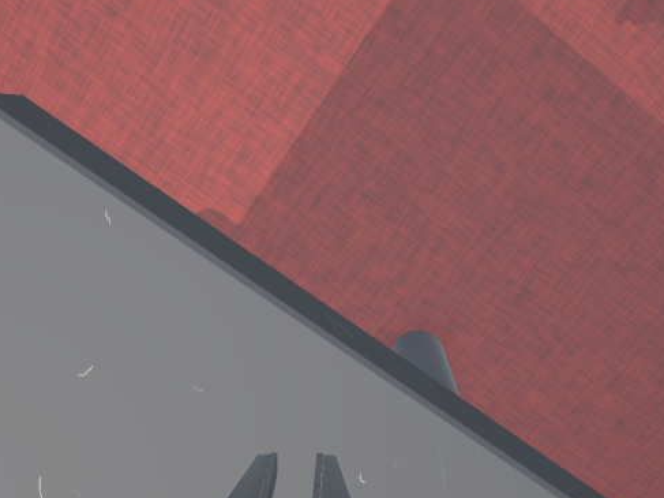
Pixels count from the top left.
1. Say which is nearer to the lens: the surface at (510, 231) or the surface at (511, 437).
The surface at (511, 437), by the look of it.
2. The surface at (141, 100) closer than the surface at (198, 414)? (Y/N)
N
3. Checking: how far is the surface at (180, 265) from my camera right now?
It's about 7.4 in away.
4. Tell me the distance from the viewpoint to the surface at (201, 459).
Its depth is about 8.0 in.
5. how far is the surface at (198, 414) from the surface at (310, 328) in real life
Just about 2.1 in.
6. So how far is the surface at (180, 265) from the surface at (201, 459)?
About 2.9 in apart.
